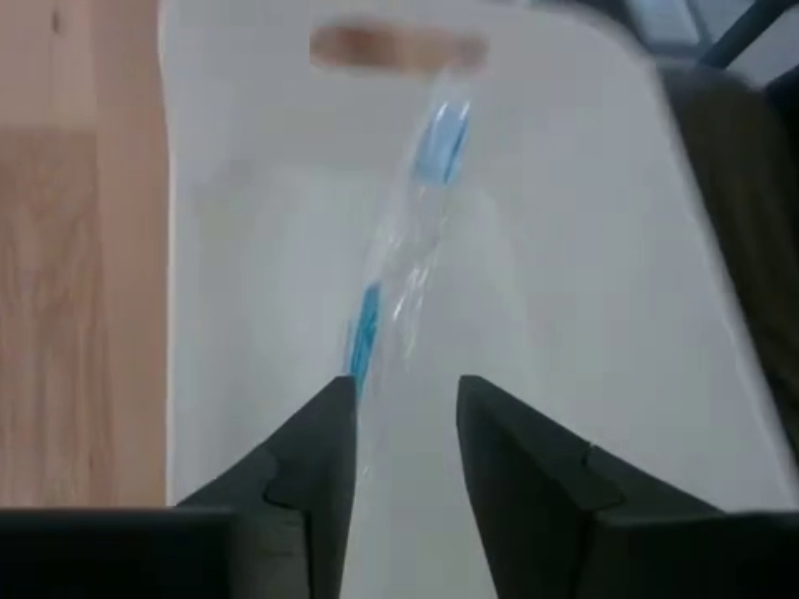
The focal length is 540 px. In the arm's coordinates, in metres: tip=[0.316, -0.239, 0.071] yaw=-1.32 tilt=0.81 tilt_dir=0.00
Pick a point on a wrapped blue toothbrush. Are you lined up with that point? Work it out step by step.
Wrapped blue toothbrush: at (405, 250)
Going straight down, the gripper lands at: (336, 460)
Error right in the picture ≈ 0.025 m
Error up in the picture ≈ 0.083 m
Picture right, in the arm's axes = (cos(yaw), sin(yaw)) = (cos(-1.32), sin(-1.32)) = (0.248, -0.969)
Picture up, in the arm's axes = (-sin(yaw), cos(yaw)) = (0.969, 0.248)
Move = error right · picture right + error up · picture up = 0.025 · (0.248, -0.969) + 0.083 · (0.969, 0.248) = (0.087, -0.004) m
Target = tip + move = (0.316, -0.239) + (0.087, -0.004) = (0.403, -0.243) m
Distance to move = √(0.087² + (-0.004)²) = 0.087 m
Lined up (within 0.02 m)? 0.087 ≥ 0.02, so no
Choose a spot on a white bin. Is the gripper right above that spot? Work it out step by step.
White bin: at (613, 268)
Going straight down, the gripper lands at: (336, 460)
Error right in the picture ≈ 0.121 m
Error up in the picture ≈ 0.084 m
Picture right, in the arm's axes = (cos(yaw), sin(yaw)) = (cos(-1.32), sin(-1.32)) = (0.248, -0.969)
Picture up, in the arm's axes = (-sin(yaw), cos(yaw)) = (0.969, 0.248)
Move = error right · picture right + error up · picture up = 0.121 · (0.248, -0.969) + 0.084 · (0.969, 0.248) = (0.111, -0.096) m
Target = tip + move = (0.316, -0.239) + (0.111, -0.096) = (0.427, -0.335) m
Distance to move = √(0.111² + (-0.096)²) = 0.147 m
Lined up (within 0.02 m)? 0.147 ≥ 0.02, so no
